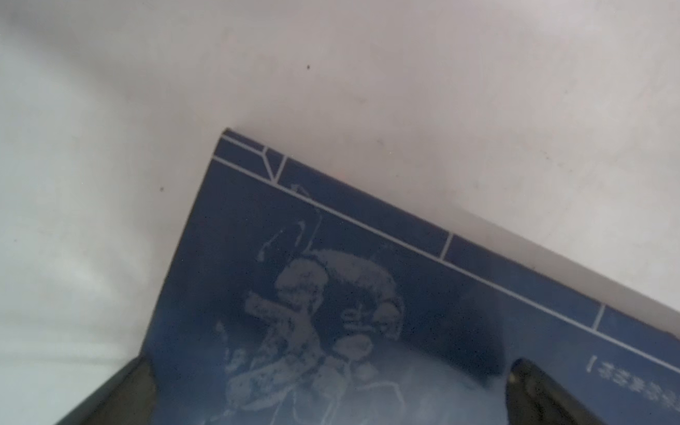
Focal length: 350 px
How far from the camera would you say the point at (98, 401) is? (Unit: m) 0.078 m, roughly.
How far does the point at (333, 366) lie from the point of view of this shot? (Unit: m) The depth is 0.104 m.
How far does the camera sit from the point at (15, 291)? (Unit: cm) Roughly 9.4 cm.
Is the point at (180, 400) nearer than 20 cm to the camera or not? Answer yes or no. Yes.
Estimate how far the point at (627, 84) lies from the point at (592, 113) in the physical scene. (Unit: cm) I get 1.2 cm.
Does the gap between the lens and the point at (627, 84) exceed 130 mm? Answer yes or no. No.
